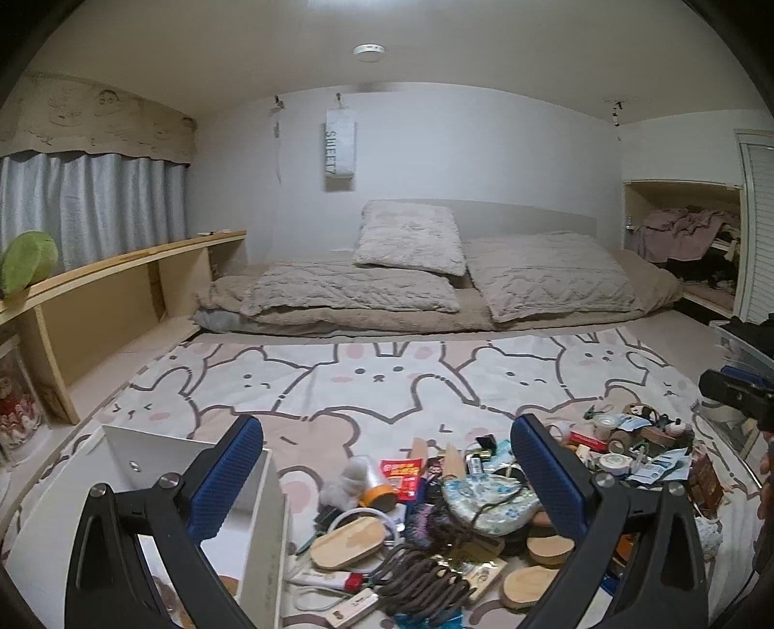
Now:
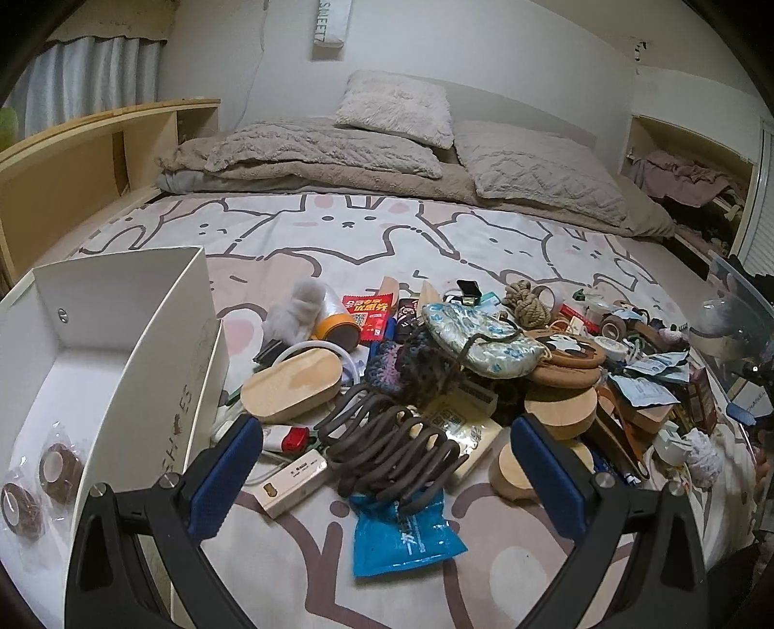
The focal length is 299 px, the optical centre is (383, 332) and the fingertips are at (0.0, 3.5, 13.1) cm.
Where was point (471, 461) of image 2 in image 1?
[484, 586]
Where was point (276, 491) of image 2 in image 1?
[342, 615]
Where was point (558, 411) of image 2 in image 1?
[552, 544]
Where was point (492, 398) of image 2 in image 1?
[500, 542]
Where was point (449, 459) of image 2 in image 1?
[464, 590]
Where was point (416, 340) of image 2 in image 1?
[439, 512]
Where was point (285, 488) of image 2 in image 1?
[348, 613]
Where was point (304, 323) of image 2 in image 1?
[353, 494]
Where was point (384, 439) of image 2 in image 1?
[418, 580]
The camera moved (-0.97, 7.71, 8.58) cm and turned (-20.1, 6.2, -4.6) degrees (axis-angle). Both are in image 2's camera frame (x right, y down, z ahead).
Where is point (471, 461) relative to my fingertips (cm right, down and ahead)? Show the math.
In image 1: (484, 586)
Lens distortion: too large to triangulate
Depth ≈ 18.6 cm
Right of the camera ≈ 6.1 cm
Down from the camera ≈ 8.9 cm
Offset = (right, down, depth) − fingertips = (6.1, 8.9, 18.6) − (0.0, 3.5, 13.1) = (6.1, 5.4, 5.5) cm
Would the fingertips close on that exact spot? no
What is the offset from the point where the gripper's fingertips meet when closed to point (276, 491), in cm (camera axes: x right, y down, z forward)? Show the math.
In image 1: (342, 615)
Lens distortion: too large to triangulate
Depth ≈ 16.4 cm
Right of the camera ≈ -6.9 cm
Down from the camera ≈ 10.2 cm
Offset = (right, down, depth) − fingertips = (-6.9, 10.2, 16.4) − (0.0, 3.5, 13.1) = (-6.9, 6.7, 3.3) cm
Would the fingertips close on that exact spot? no
